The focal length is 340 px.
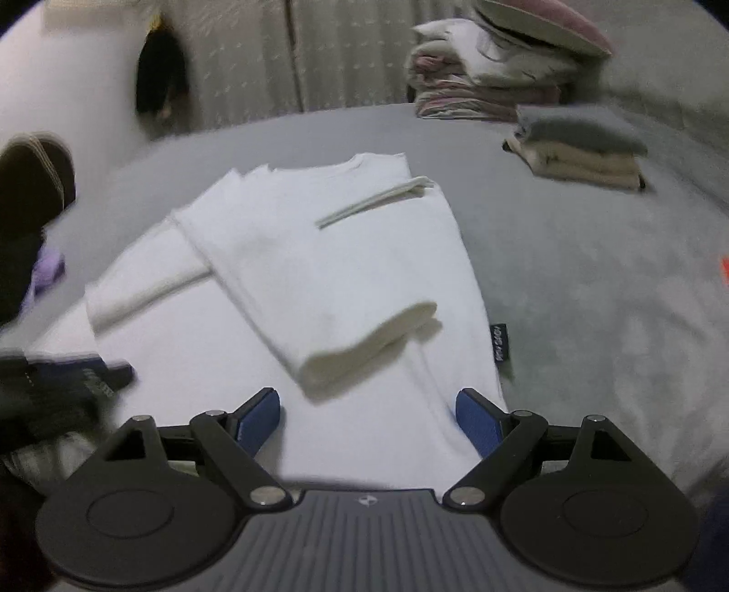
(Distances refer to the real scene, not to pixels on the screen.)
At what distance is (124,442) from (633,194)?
1.913 ft

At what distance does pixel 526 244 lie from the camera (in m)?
0.306

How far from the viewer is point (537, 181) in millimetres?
439

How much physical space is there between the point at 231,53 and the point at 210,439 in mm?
2519

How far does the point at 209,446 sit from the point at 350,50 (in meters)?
2.282

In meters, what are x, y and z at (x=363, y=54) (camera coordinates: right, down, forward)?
(-0.028, -1.602, 1.635)

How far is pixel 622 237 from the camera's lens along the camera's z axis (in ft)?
0.922

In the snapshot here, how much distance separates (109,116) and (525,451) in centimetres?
284.6

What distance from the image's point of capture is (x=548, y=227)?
1.080 ft

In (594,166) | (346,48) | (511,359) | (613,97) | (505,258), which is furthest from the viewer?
(346,48)

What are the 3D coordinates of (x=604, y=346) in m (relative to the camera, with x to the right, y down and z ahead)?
(0.152, 0.019, 0.180)

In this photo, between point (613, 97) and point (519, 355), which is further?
point (613, 97)

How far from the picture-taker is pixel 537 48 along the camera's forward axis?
633 mm

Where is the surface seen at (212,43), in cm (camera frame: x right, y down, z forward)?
(-105.1, -184.5, 155.9)

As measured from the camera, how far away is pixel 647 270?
0.229 m

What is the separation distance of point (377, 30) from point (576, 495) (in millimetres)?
2301

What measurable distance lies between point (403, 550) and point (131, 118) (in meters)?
2.921

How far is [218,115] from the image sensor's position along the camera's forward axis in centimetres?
190.1

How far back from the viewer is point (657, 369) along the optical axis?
15.2cm

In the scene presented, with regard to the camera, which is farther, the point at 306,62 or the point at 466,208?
the point at 306,62

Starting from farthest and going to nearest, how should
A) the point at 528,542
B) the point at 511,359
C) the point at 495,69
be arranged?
the point at 495,69
the point at 511,359
the point at 528,542

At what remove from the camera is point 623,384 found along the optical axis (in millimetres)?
154

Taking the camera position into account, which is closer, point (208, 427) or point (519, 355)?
point (208, 427)
